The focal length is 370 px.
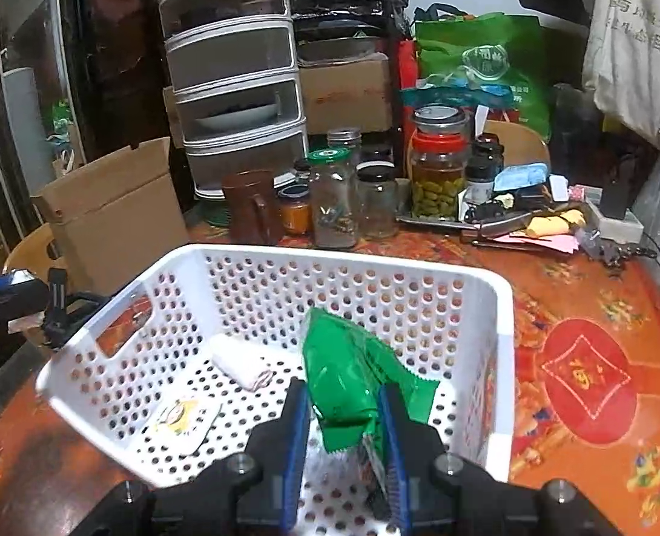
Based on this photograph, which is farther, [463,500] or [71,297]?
[71,297]

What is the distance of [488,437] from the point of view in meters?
0.145

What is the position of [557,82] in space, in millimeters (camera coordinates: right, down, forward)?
(673, -574, 863)

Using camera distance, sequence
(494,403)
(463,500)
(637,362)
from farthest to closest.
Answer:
(637,362)
(494,403)
(463,500)

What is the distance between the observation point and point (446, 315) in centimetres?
27.9

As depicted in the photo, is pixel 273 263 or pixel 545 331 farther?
pixel 545 331

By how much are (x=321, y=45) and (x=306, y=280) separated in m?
0.800

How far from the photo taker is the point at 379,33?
838 mm

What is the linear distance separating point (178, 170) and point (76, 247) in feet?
1.199

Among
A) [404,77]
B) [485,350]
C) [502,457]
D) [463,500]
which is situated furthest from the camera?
[404,77]

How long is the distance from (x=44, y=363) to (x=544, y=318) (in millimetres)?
661

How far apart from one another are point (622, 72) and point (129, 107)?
1337 millimetres

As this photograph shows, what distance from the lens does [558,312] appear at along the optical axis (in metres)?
0.379

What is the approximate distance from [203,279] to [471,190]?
0.437 meters

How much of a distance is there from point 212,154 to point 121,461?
560 millimetres

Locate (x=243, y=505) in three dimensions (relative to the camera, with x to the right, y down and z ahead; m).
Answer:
(-0.018, 0.047, 0.062)

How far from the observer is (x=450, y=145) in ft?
1.719

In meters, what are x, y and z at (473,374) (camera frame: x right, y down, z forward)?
(0.113, 0.082, 0.268)

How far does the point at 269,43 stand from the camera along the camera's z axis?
537 millimetres

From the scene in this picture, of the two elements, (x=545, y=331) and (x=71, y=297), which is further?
(x=71, y=297)

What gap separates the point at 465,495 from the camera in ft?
0.196

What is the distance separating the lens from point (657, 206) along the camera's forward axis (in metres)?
0.542

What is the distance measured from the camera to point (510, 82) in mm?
829
